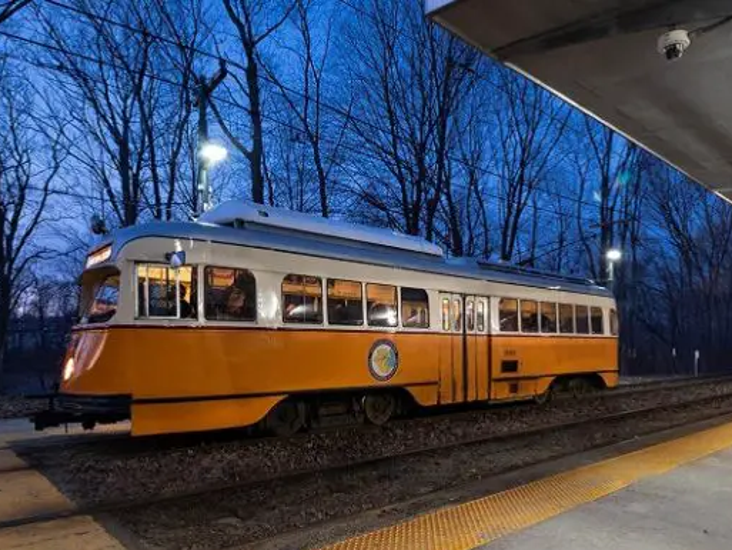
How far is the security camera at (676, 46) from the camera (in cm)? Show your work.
Edge pixels: (656, 44), (690, 44)
Physical span ≈ 28.8 cm
Apparent span = 690 − 656 = 34 px
Focal length ≈ 600 px
Distance from the camera = focal length × physical span / apparent span = 600 × 28.8 / 34 = 508.2 cm
